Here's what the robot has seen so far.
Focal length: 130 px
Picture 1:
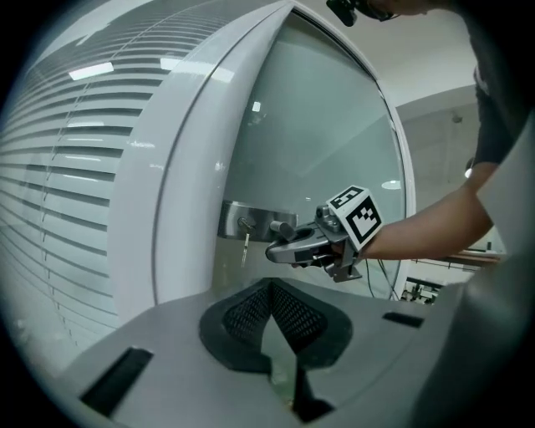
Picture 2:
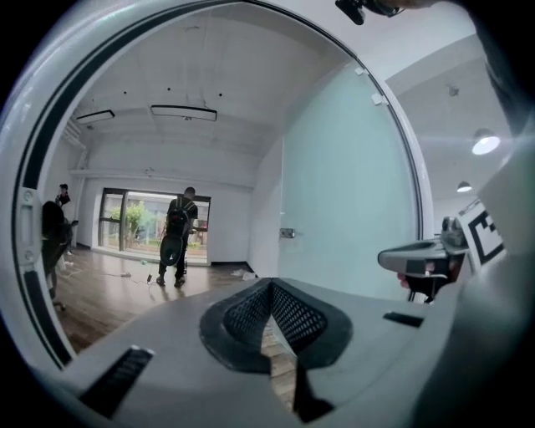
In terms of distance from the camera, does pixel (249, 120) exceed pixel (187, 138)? No.
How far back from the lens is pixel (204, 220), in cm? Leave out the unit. 306.9
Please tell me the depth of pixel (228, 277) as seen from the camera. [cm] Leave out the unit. 234.9
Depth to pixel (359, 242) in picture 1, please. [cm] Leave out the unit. 15.4
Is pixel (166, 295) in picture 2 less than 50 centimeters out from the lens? No.
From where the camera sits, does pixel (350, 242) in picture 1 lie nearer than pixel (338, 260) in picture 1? Yes.
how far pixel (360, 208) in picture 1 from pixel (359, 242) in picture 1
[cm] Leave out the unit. 4.7
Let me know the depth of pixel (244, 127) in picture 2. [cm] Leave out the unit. 247.7
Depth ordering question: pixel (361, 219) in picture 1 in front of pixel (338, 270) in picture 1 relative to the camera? Yes.
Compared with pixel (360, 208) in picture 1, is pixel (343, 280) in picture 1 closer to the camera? No.
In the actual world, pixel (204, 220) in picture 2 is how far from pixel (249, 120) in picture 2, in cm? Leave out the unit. 260.6
